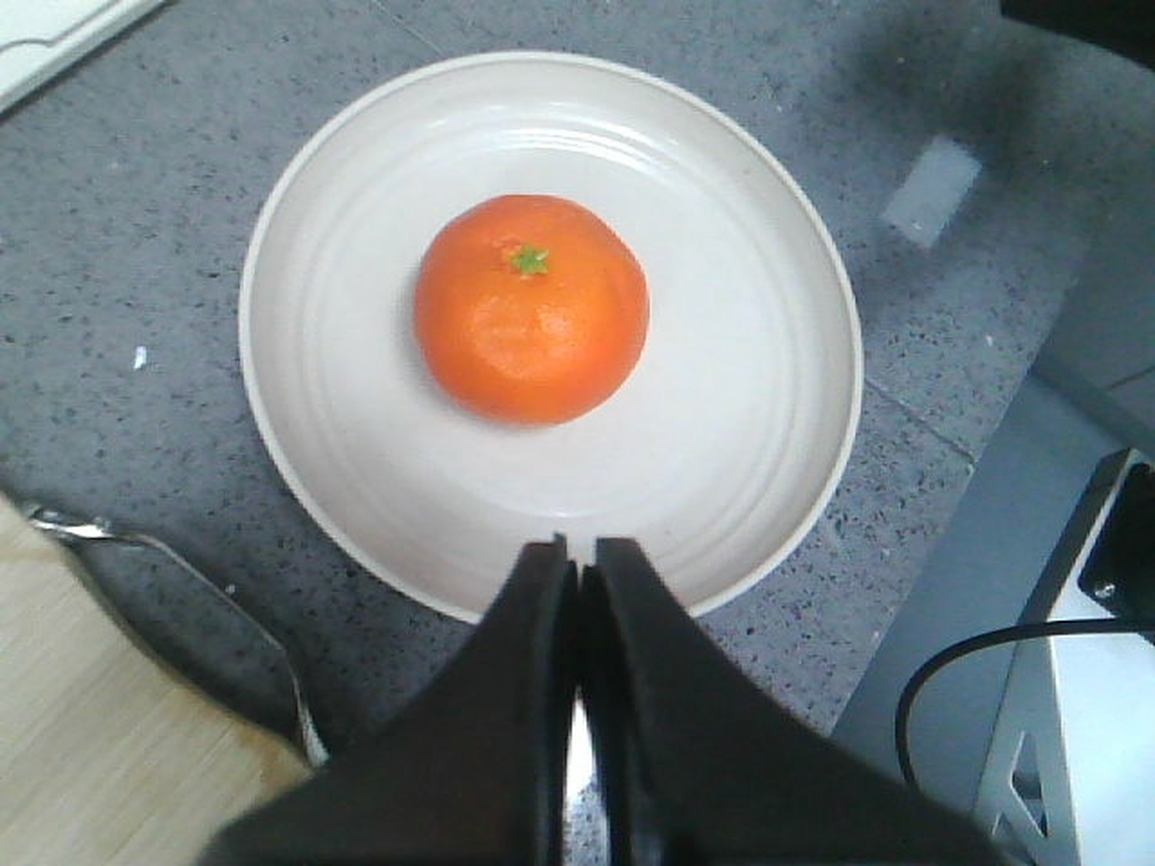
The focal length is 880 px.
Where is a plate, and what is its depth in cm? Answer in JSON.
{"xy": [711, 460], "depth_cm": 30.3}
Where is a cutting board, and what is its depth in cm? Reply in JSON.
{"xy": [127, 767], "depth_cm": 22.6}
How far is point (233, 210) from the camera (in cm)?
30.2
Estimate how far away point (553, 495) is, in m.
0.288
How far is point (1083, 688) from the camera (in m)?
0.417
